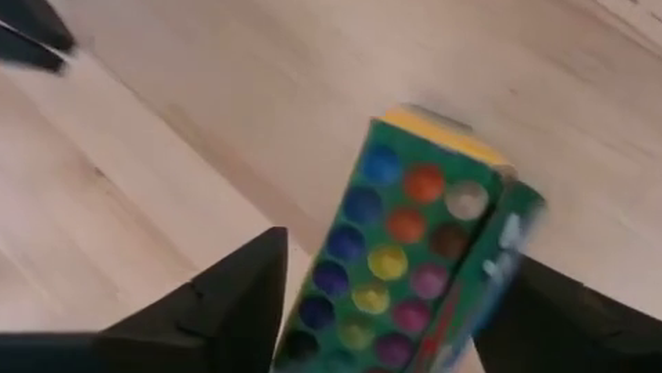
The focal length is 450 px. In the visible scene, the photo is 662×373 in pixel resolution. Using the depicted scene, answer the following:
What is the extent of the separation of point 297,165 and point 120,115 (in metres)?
0.103

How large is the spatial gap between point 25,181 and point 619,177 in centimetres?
29.9

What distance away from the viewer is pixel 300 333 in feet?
0.299

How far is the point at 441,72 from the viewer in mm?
168

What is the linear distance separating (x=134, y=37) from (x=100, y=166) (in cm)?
7.1

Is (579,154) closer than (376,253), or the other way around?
(376,253)

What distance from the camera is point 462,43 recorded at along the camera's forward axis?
16.4 centimetres

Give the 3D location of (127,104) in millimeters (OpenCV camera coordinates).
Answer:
(-103, -42, 227)

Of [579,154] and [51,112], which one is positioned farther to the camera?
[51,112]

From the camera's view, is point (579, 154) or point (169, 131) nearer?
point (579, 154)

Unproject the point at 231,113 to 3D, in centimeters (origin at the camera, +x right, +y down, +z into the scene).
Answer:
(-4.6, -3.3, 20.5)

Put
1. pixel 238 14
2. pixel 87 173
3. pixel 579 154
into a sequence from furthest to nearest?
pixel 87 173, pixel 238 14, pixel 579 154

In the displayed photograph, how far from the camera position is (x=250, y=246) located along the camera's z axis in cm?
9.2

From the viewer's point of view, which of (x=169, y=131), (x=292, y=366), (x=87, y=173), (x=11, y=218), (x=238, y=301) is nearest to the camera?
(x=238, y=301)

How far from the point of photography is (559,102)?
0.155 metres

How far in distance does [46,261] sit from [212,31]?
172 mm

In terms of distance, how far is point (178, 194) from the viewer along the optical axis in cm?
22.2

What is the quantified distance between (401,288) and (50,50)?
9.7 centimetres

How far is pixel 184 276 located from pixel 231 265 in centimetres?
15.8

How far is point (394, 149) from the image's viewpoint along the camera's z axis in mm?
84

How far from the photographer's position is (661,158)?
14.5 centimetres

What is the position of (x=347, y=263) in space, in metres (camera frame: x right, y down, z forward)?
(0.003, 0.015, 0.087)

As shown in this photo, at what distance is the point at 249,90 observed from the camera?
0.657ft
